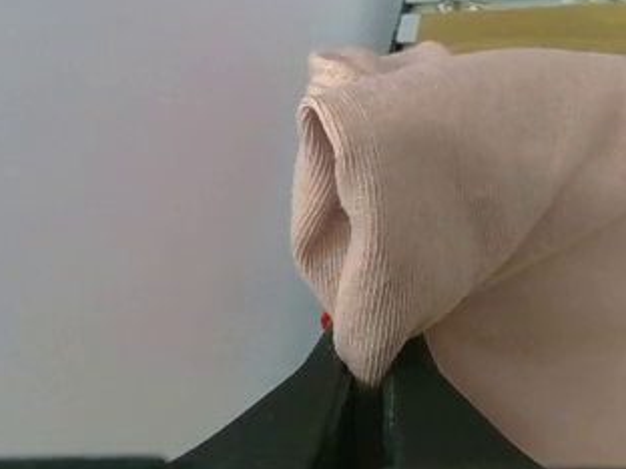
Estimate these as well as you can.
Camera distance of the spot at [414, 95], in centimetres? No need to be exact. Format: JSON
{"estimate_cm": 13}
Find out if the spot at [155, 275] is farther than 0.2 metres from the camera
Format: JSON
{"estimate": true}
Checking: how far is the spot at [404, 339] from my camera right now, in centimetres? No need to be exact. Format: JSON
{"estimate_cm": 12}
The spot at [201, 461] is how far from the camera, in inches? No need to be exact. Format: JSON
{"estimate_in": 3}
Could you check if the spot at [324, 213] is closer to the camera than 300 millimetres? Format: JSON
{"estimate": true}
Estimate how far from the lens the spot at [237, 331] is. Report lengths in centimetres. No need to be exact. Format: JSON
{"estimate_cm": 51}
